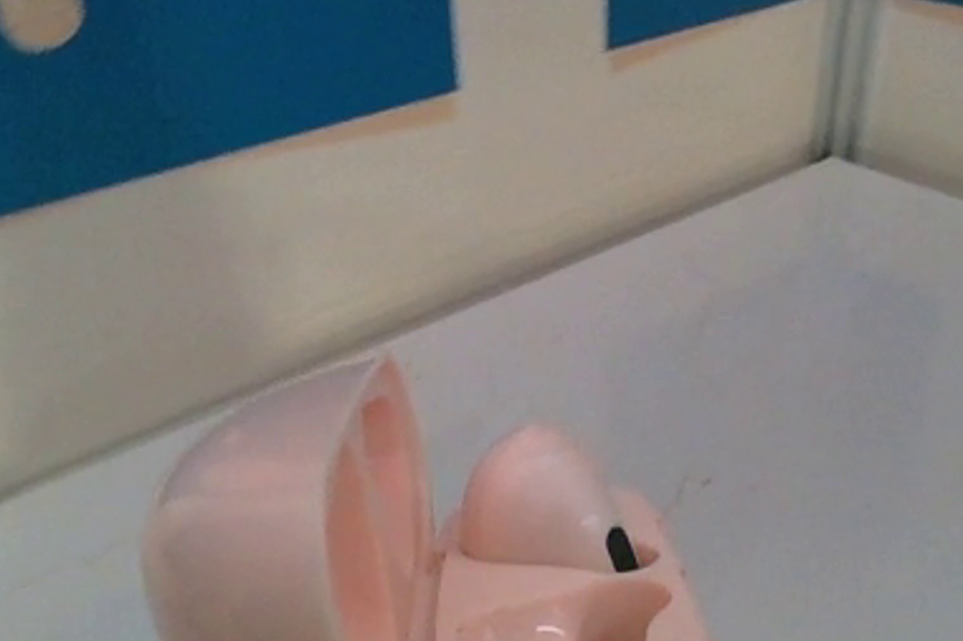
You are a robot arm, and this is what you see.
Which way does the hinged lid at x=290, y=535 slide in the picture if it's pulled away from the earbud at x=535, y=505, left or right?
Left.
Reading the scene right to left like a line of text, which comes first, the earbud at x=535, y=505 or the hinged lid at x=290, y=535?
The earbud.
